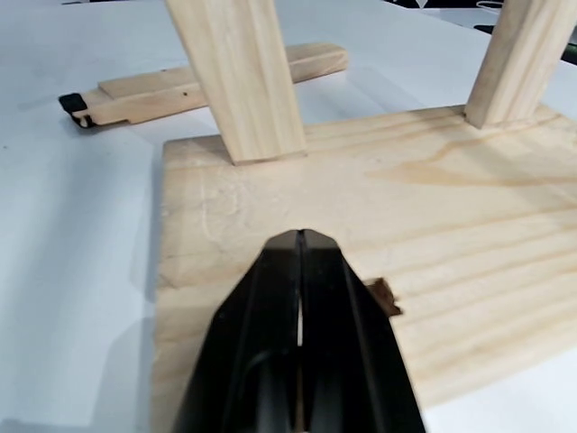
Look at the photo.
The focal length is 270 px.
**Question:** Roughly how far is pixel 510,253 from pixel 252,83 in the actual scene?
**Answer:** Roughly 0.129 metres.

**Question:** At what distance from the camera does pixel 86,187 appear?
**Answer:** Roughly 0.146 metres.

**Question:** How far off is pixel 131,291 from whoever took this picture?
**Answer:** Roughly 0.106 metres.

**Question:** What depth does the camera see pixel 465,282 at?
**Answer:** Roughly 0.103 metres.

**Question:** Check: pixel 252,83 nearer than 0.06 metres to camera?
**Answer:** Nope.

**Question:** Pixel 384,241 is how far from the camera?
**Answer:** Roughly 0.113 metres.

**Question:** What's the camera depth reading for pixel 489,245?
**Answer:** Roughly 0.114 metres.

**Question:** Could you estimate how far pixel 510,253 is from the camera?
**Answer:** Roughly 0.112 metres.

